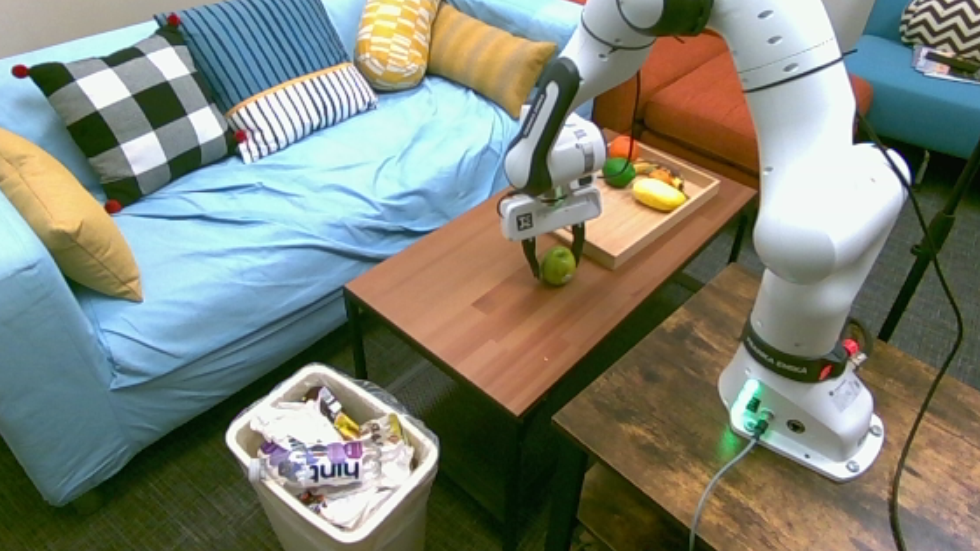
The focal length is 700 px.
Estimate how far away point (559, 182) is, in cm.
113.1
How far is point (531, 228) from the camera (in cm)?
129.0
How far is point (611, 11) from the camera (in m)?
0.937
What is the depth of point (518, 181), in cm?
112.7
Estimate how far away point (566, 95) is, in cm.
101.1
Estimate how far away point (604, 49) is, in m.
0.973
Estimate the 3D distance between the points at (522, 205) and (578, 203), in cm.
11.6
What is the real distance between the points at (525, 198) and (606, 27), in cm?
40.9
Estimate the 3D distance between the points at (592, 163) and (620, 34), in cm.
26.2
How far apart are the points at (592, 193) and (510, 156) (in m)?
0.243
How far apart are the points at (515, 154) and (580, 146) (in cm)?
10.8
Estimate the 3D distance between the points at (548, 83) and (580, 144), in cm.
14.6
